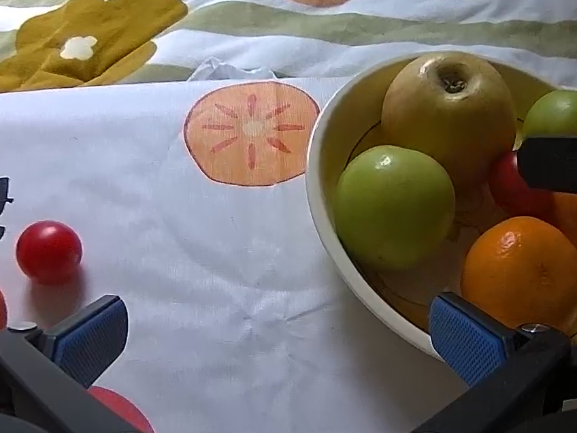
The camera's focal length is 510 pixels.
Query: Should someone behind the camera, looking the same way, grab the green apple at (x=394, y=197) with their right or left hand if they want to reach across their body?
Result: left
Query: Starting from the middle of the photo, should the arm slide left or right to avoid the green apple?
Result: left
